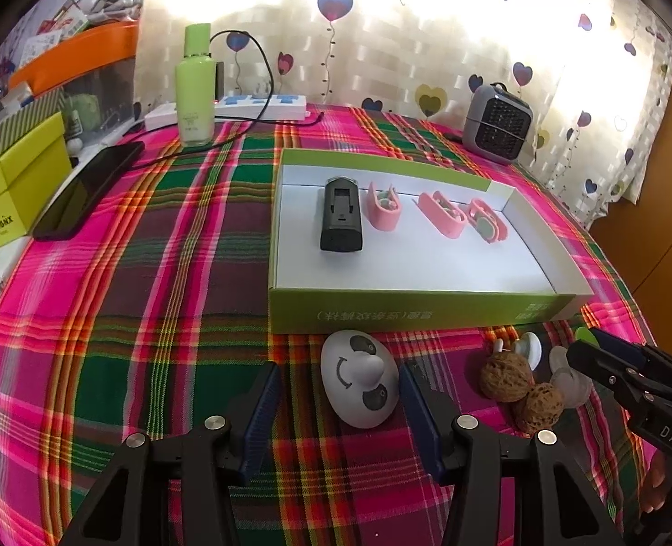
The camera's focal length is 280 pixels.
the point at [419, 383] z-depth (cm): 9.4
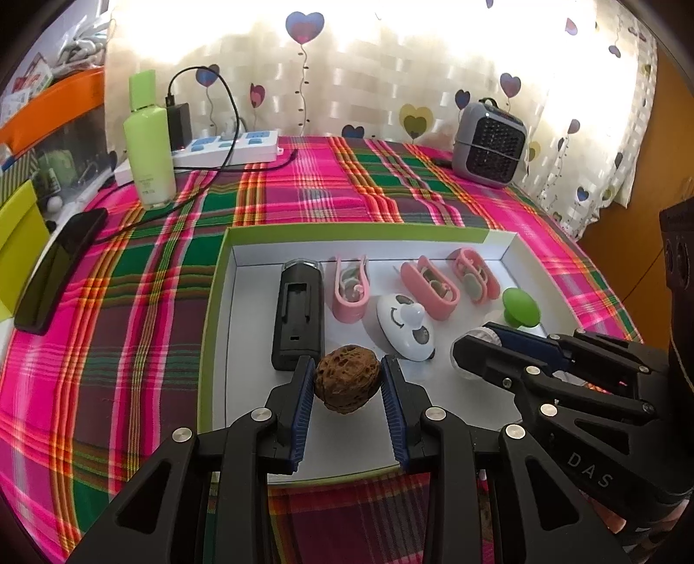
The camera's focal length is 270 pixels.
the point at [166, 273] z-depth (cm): 17.0
